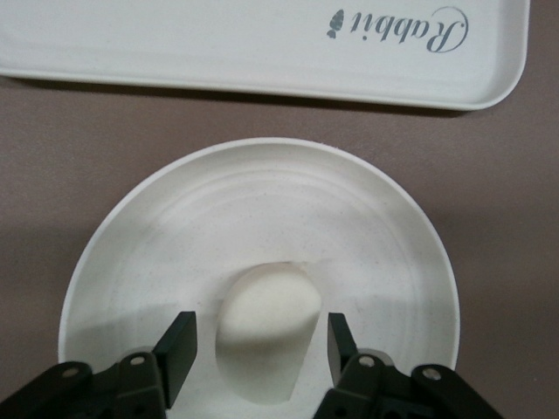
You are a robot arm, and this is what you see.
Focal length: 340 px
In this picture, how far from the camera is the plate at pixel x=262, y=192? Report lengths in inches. 6.9 in or so.
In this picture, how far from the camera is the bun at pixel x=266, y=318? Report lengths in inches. 6.2 in or so.
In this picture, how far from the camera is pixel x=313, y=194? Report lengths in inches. 7.1 in or so.
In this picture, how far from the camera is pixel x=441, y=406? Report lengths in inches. 3.6 in or so.
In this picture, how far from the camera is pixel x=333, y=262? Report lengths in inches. 7.3 in or so.
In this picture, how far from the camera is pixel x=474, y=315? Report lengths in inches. 8.2 in or so.
